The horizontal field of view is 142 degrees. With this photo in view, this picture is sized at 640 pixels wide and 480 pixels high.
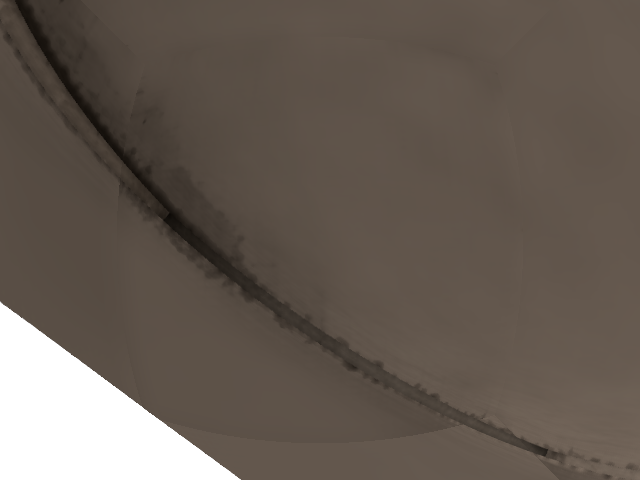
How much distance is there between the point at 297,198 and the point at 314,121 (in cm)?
10.1

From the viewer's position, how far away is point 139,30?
12.6 cm

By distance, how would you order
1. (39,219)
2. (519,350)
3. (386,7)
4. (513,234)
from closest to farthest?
(39,219), (386,7), (513,234), (519,350)

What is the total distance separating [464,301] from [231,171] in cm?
26.6

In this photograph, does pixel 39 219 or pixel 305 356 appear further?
pixel 305 356

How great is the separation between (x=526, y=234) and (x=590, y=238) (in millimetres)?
34

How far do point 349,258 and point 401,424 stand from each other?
198mm

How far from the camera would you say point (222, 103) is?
0.164 meters

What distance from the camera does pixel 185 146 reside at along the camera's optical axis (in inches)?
11.65

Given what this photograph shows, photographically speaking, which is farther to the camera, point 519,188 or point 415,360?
point 415,360

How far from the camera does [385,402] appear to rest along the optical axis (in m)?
0.141

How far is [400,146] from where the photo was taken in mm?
110

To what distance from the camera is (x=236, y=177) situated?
275 mm

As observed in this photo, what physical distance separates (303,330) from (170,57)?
203.3 cm

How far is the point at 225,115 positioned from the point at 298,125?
7.7 centimetres

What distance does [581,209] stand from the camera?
65 millimetres

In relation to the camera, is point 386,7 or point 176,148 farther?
point 176,148

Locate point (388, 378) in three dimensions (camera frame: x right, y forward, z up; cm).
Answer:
(56.4, 187.1, -114.0)

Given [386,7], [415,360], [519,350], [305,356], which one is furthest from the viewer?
[415,360]

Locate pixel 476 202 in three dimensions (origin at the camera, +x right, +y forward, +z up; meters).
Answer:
(0.074, 0.106, 0.018)

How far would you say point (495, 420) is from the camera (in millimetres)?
966

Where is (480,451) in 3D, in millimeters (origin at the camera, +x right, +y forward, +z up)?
(92, 93, -122)

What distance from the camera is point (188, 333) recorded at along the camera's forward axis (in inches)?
1.36
